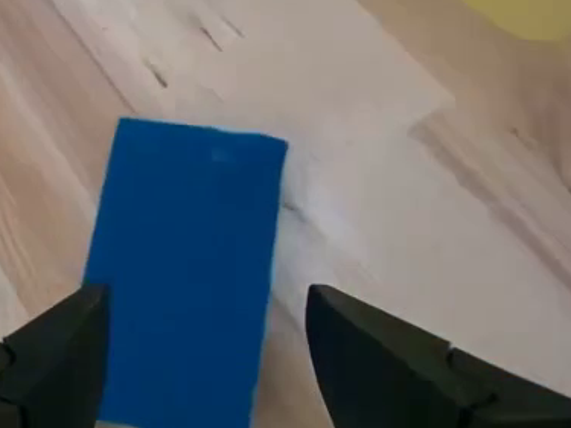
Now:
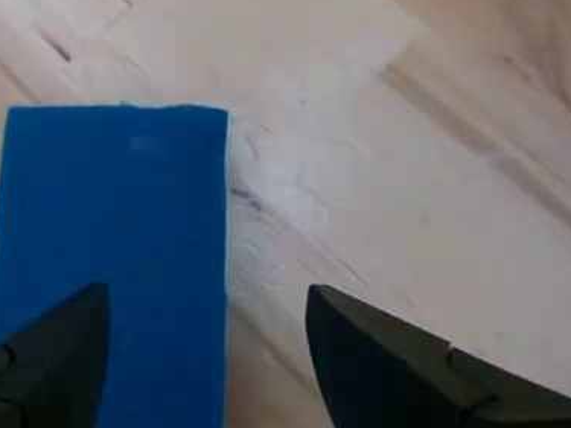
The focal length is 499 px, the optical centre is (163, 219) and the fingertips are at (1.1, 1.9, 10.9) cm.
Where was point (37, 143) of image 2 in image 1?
[138, 149]
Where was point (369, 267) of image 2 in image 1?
[384, 277]
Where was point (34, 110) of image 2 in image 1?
[139, 123]
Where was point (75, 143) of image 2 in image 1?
[168, 152]
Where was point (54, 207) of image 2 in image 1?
[147, 198]
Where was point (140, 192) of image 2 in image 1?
[215, 195]
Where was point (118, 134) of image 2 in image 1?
[200, 150]
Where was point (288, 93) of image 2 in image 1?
[336, 134]
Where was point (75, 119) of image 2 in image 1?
[170, 134]
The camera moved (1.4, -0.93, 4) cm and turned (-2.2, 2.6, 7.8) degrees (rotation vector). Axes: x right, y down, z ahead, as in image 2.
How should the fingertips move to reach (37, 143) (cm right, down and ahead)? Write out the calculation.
Match in image 1: (138, 149)
Lens distortion: small
With the camera's turn undone = (138, 149) rotated by (2.2, -2.6, -7.8) degrees = (104, 135)
Disparity in x = 104 - 37 = 67 px
Pixels from centre = 104 - 163 = -59 px
Depth = (focal length × move right - pixels from centre × move ahead) / disparity = (499 × 1.4 - (-59) × 4) / 67 = (698.6 - (-236)) / 67 = 934.6 / 67 = 13.9 cm
Right of the camera = (x - centre x) × depth / focal length = (37 - 163) × 13.9 / 499 = -3.5 cm
Down from the camera = (y - centre y) × depth / focal length = (143 - 219) × 13.9 / 499 = -2.1 cm
Offset = (right, down, depth) - fingertips = (-3.5, -2.1, 13.9) - (1.1, 1.9, 10.9) = (-4.6, -4.0, 3.0) cm
Between the fingers? no
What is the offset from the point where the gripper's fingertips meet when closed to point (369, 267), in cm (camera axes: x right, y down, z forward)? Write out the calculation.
Match in image 1: (384, 277)
Lens distortion: small
With the camera's turn undone = (384, 277) rotated by (2.2, -2.6, -7.8) degrees = (361, 228)
Disparity in y = 228 - 267 = -39 px
Pixels from centre = 228 - 219 = 9 px
Depth = (focal length × move down - pixels from centre × move ahead) / disparity = (499 × (-0.93) - 9 × 4) / (-39) = (-464.07 - 36) / (-39) = -500.07 / (-39) = 12.8 cm
Right of the camera = (x - centre x) × depth / focal length = (369 - 163) × 12.8 / 499 = 5.3 cm
Down from the camera = (y - centre y) × depth / focal length = (267 - 219) × 12.8 / 499 = 1.2 cm
Offset = (right, down, depth) - fingertips = (5.3, 1.2, 12.8) - (1.1, 1.9, 10.9) = (4.2, -0.7, 1.9) cm
Between the fingers? no
